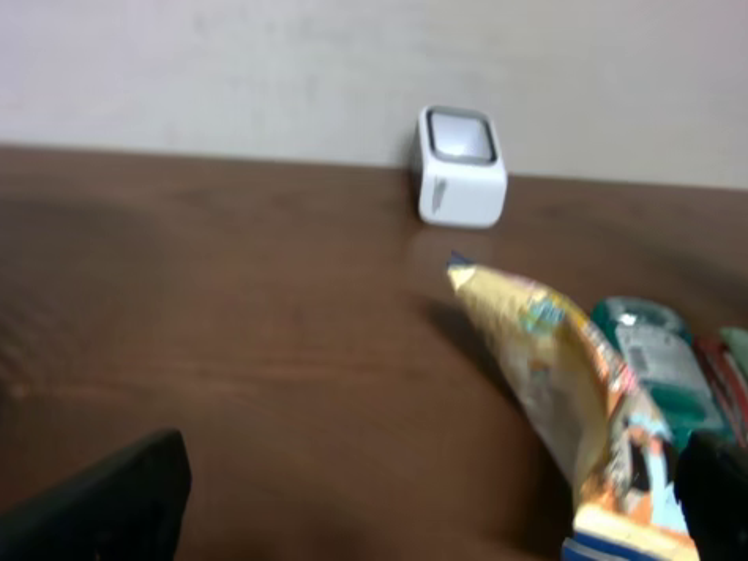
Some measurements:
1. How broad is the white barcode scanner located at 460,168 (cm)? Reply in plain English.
To grasp the white barcode scanner located at 460,168, the gripper must open about 9.2 cm.
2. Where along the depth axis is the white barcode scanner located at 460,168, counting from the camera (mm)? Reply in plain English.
The white barcode scanner located at 460,168 is at a depth of 506 mm.
